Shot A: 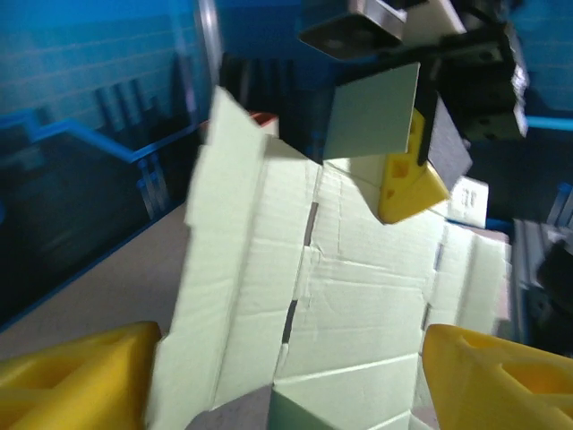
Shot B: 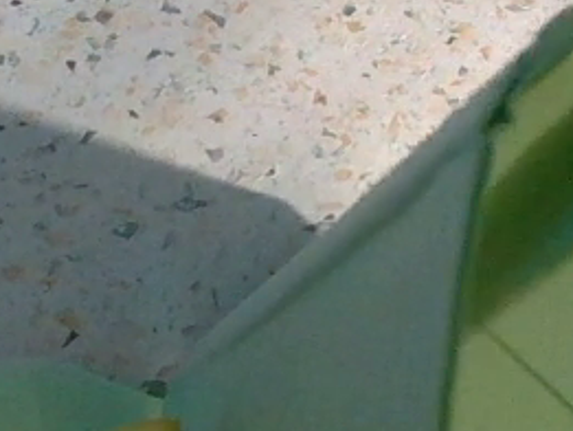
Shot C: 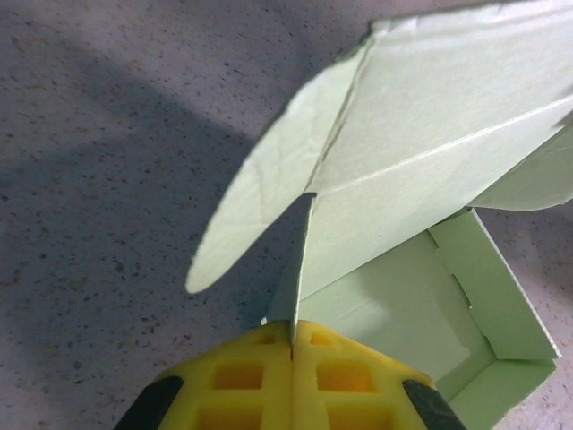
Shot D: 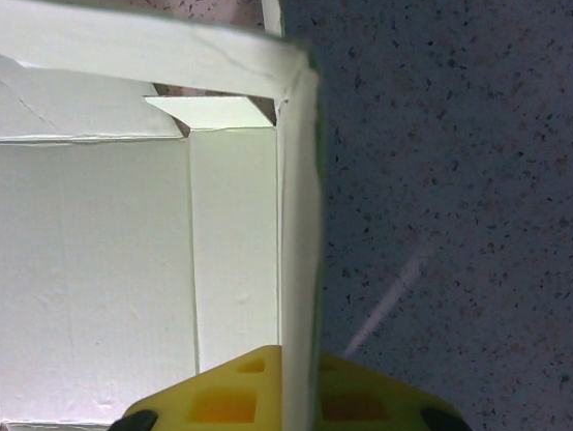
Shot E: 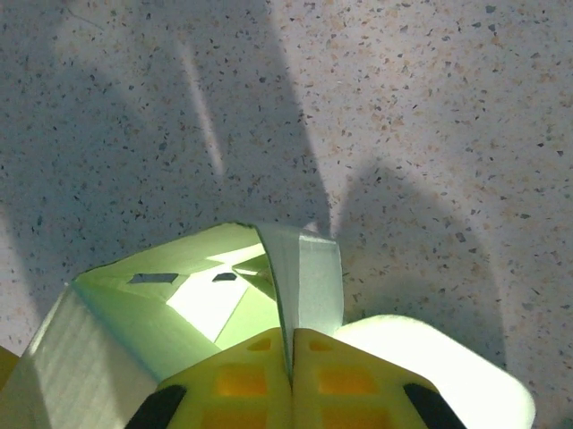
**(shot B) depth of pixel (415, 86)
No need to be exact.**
About 17 cm.

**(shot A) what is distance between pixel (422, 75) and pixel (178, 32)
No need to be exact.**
It's about 75 cm.

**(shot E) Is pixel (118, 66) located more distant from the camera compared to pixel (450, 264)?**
Yep.

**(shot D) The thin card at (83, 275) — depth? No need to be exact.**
I'd say 18 cm.

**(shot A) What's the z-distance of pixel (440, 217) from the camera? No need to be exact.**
I'd estimate 24 cm.

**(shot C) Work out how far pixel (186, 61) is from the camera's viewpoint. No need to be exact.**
The camera is 26 cm from pixel (186, 61).

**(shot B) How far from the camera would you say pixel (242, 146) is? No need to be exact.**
Around 15 cm.

